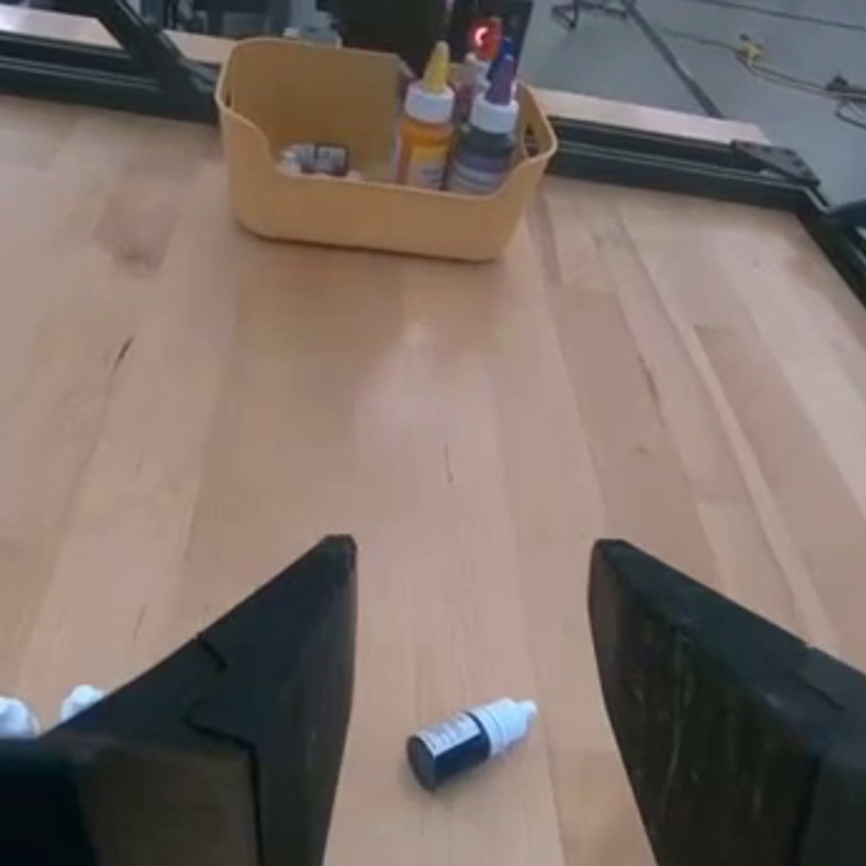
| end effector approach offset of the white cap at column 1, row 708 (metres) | 0.09 |
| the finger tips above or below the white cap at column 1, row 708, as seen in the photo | above |
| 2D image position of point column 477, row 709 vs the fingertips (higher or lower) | lower |
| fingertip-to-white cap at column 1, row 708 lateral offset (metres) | left 0.12 |
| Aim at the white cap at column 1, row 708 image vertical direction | down |
